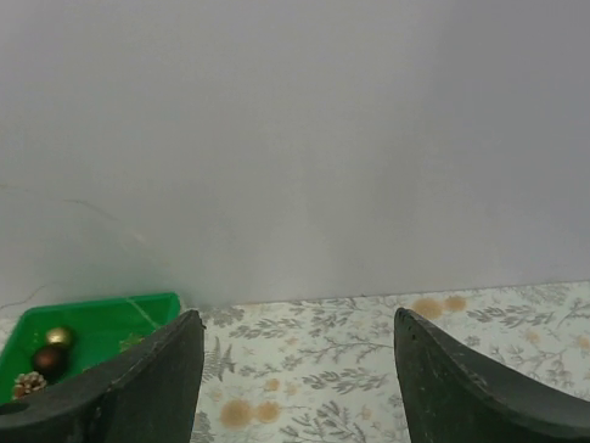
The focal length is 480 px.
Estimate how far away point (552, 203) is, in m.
0.559
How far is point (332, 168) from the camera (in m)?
0.542
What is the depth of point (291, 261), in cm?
65.3
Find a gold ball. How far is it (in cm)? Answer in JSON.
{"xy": [57, 336], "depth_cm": 69.5}
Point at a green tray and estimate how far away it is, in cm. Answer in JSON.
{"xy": [106, 326], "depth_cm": 71.3}
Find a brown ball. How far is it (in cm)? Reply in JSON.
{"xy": [51, 359], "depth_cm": 65.7}
